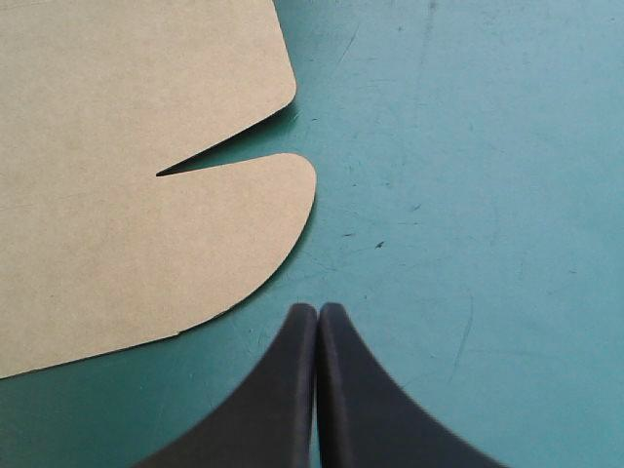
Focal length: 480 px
1. From the camera, how far is the narrow notch at <196, 169>?
A) 143.2 centimeters
B) 29.9 centimeters
C) 313.7 centimeters
D) 65.4 centimeters
B
2. From the camera, how far is pixel <154, 397>?
A) 68.4 centimeters
B) 117.7 centimeters
C) 23.1 centimeters
D) 39.7 centimeters
C
3. From the camera, how far is pixel <56, 124>?
A) 57.1 centimeters
B) 31.4 centimeters
C) 17.2 centimeters
B
4. From the camera, how far is pixel <262, 348>?
A) 24.1 centimeters
B) 49.2 centimeters
A
5. From the camera, how far is pixel <69, 52>?
A) 34.7 centimeters
B) 71.7 centimeters
A
6. From the camera, how far is pixel <224, 54>?
A) 23.0 centimeters
B) 34.3 centimeters
B
7. Give me the depth of pixel <58, 132>.
A) 53.2 centimeters
B) 31.0 centimeters
B
